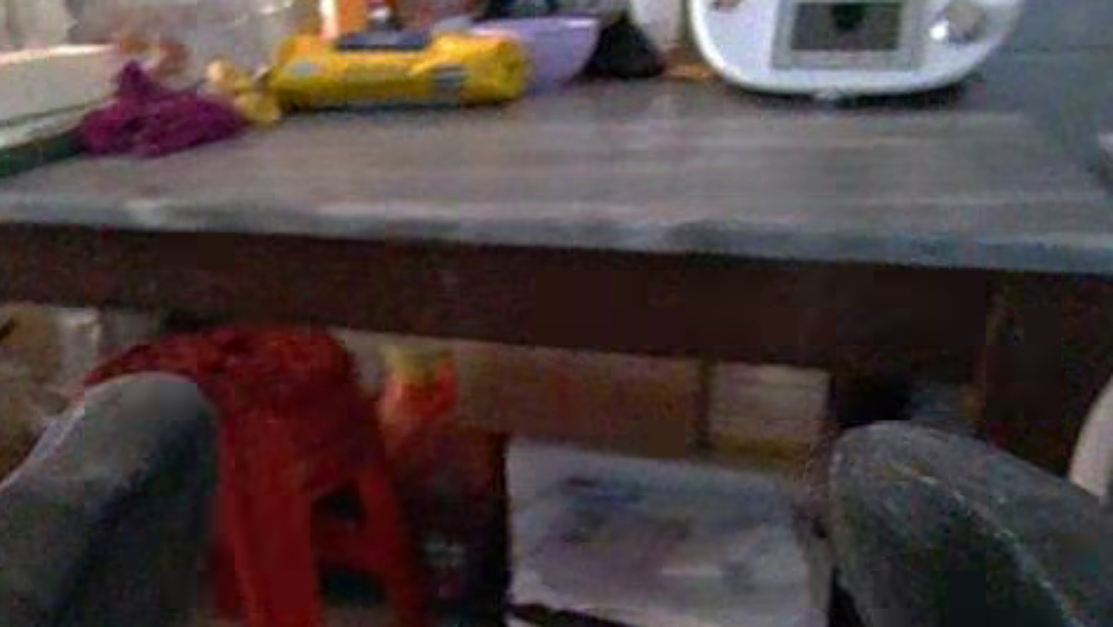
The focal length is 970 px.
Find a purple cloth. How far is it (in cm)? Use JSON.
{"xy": [158, 116], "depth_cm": 81.7}
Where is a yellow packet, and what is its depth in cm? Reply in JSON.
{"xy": [395, 69], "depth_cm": 91.2}
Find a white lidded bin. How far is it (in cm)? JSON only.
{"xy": [660, 621], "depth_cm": 93.2}
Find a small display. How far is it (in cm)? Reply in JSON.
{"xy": [848, 29], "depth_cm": 83.8}
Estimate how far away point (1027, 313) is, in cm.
51.9
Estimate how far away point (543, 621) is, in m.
0.98
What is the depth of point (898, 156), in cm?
66.9
